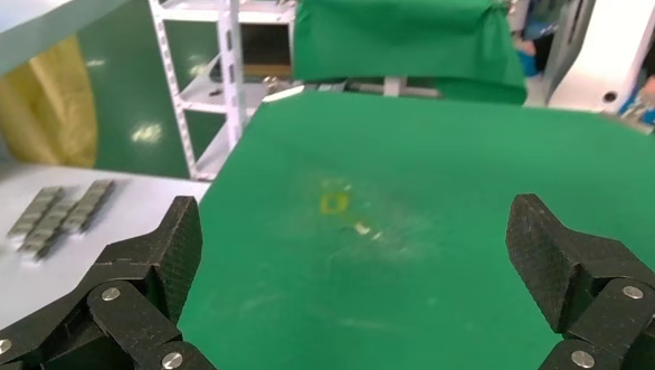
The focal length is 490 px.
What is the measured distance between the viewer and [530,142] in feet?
2.328

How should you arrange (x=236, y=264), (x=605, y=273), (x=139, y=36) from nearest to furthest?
(x=605, y=273), (x=236, y=264), (x=139, y=36)

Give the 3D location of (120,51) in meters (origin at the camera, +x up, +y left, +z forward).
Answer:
(0.766, 1.194, 2.759)

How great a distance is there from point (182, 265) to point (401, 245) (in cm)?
41.8

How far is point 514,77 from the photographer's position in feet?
4.089

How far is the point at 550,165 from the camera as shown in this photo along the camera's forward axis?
0.661m

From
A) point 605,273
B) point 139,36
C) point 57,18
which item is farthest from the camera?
point 139,36

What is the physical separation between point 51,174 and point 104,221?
0.167 m

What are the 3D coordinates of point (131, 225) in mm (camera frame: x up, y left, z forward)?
(-58, 281, 692)

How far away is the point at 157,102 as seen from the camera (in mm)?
2283

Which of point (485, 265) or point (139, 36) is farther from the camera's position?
point (139, 36)

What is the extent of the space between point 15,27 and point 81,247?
441 millimetres

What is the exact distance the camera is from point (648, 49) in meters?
1.678

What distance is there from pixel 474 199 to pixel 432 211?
0.202ft

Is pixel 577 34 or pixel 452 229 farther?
pixel 577 34

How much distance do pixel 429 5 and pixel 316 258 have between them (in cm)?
96.2

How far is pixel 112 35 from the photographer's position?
2970mm

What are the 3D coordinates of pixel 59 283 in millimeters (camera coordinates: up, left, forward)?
(-124, 337, 604)

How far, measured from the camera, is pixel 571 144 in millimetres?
703

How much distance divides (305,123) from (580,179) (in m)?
0.385

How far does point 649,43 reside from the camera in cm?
167.4

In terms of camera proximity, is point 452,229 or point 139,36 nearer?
point 452,229

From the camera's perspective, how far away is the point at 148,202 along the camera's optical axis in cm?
73.2
